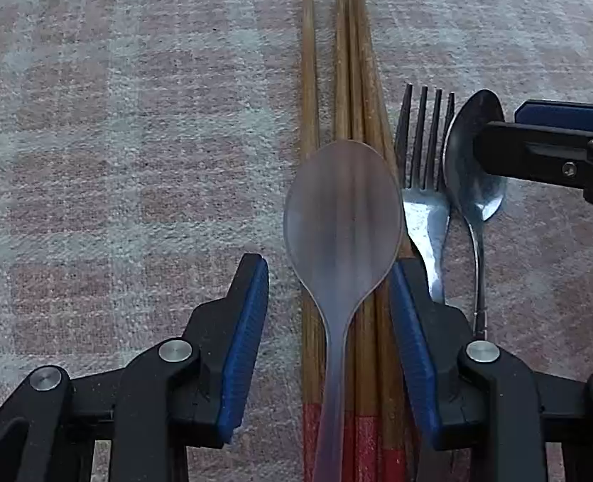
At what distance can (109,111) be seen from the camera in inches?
5.64

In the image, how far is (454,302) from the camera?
0.146 m

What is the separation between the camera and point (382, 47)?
17.1cm

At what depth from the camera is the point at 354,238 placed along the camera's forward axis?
132 millimetres

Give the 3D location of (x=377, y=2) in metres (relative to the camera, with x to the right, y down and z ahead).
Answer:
(0.037, -0.109, 0.178)

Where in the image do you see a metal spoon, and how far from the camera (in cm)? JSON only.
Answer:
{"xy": [466, 199], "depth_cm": 15.2}

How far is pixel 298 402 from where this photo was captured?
0.427 feet

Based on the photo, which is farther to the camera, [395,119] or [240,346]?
[395,119]

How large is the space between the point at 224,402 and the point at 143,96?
11.5cm

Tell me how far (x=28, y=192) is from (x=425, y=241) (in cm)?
13.9

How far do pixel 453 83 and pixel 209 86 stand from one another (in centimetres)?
10.3

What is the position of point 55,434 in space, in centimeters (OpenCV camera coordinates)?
(-4.1, 3.5, 6.2)

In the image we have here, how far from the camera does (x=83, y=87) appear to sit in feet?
0.471

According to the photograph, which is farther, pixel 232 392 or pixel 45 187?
pixel 45 187

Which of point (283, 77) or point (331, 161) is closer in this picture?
point (331, 161)

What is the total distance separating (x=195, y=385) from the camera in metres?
0.080

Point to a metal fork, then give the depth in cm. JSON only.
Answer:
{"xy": [423, 164], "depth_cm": 15.5}

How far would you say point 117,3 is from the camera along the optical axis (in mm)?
155

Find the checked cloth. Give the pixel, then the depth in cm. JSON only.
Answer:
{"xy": [39, 135], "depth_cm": 13.6}

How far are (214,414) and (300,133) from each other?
10.7cm

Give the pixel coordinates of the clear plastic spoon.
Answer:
(344, 206)
